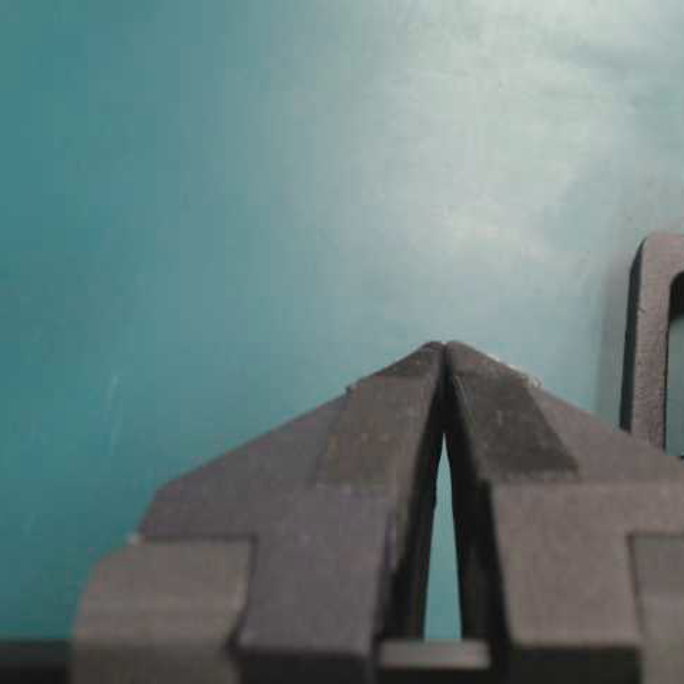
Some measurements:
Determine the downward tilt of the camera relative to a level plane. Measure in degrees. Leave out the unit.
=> 54
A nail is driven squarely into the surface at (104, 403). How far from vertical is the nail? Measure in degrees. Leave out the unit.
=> 0
